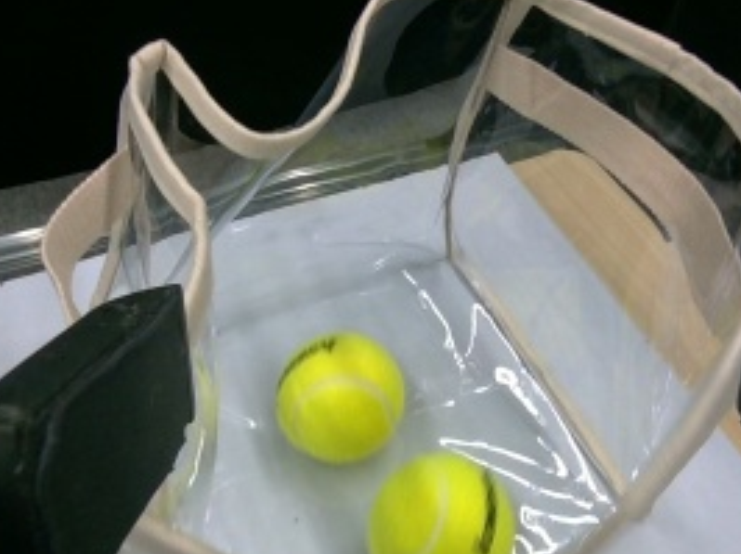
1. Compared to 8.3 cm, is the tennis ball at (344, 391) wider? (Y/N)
N
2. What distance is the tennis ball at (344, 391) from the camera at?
30.5 cm.
